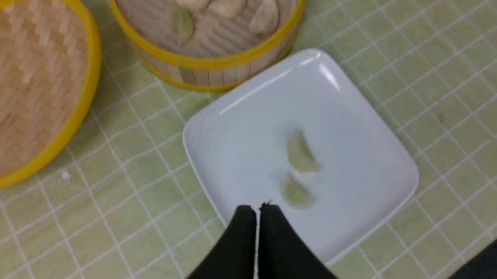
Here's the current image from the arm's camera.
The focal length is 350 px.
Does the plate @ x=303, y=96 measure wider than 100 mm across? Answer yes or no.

Yes.

